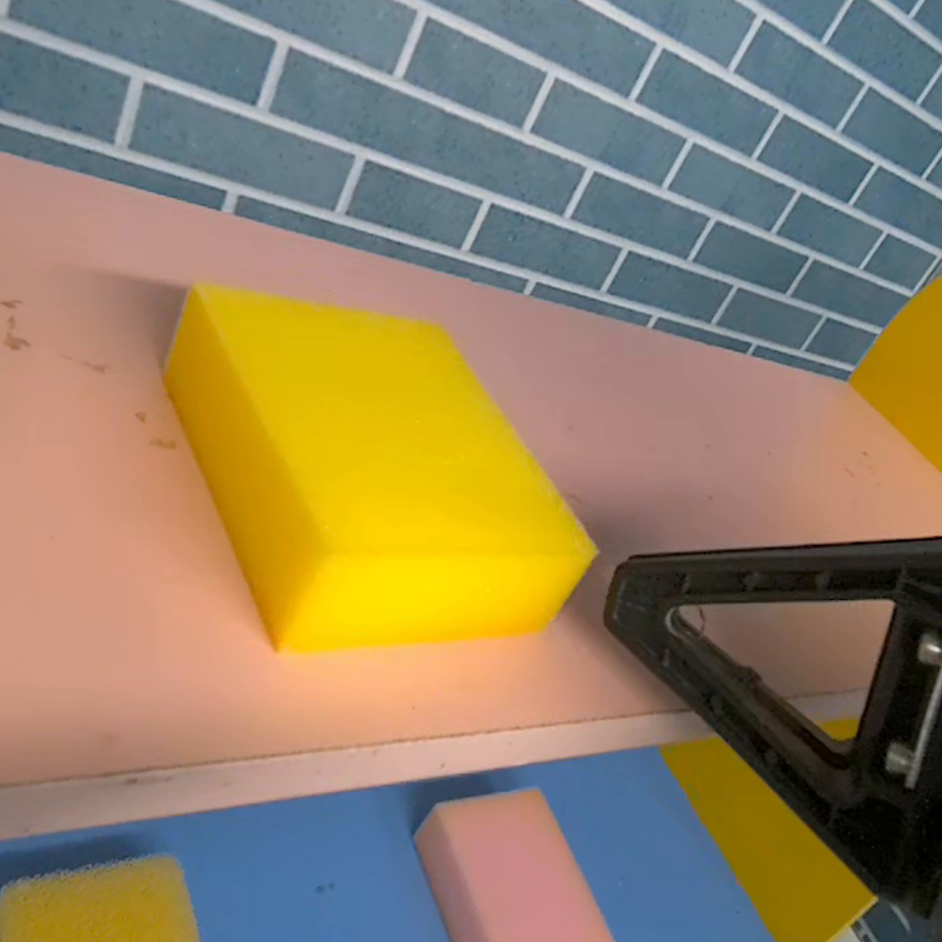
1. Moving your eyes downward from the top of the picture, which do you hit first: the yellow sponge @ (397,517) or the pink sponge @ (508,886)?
the yellow sponge
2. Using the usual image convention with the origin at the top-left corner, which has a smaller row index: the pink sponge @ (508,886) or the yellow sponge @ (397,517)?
the yellow sponge
